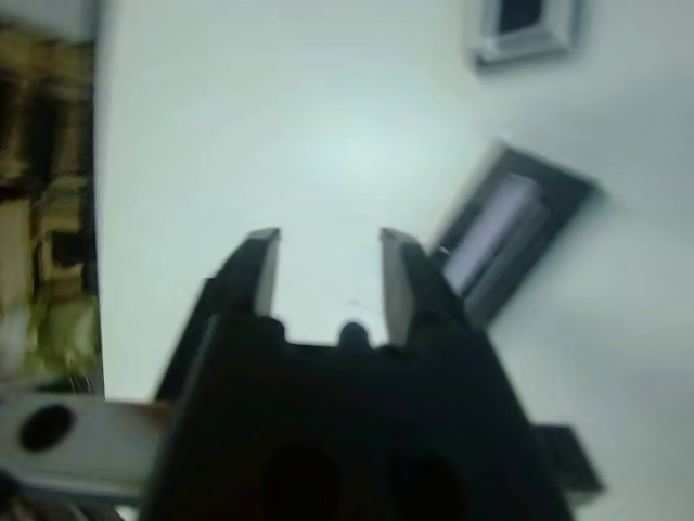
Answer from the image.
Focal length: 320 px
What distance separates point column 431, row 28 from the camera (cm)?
21.8 centimeters.
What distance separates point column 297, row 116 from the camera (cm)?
28.8 centimeters.
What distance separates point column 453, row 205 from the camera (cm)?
21.3 centimeters.
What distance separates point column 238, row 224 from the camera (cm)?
34.0 centimeters.
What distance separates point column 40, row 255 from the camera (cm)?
176.6 centimeters.
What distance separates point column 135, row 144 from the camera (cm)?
46.7 centimeters.
